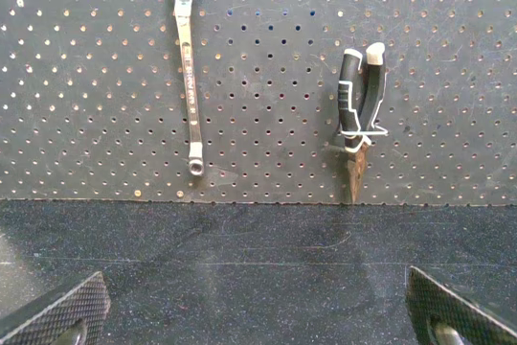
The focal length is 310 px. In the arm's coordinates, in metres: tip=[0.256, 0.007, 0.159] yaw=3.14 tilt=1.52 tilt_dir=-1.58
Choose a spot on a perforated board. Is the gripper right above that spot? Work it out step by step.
Perforated board: pixel (69, 127)
Where the gripper would land: below the image
Offset right in the image ≈ -0.214 m
Offset up in the image ≈ 0.246 m
Image right, in the arm's axes = (cos(yaw), sin(yaw)) = (cos(3.14), sin(3.14)) = (-1.000, 0.002)
Image up, in the arm's axes = (-sin(yaw), cos(yaw)) = (-0.002, -1.000)
Move = offset right × image right + offset up × image up = -0.214 × (-1.000, 0.002) + 0.246 × (-0.002, -1.000) = (0.214, -0.246) m
Goal = tip + move = (0.256, 0.007) + (0.214, -0.246) = (0.470, -0.239) m
Length of the move = √(0.214² + (-0.246)²) = 0.326 m
Lined up (within 0.02 m)? 0.326 ≥ 0.02, so no
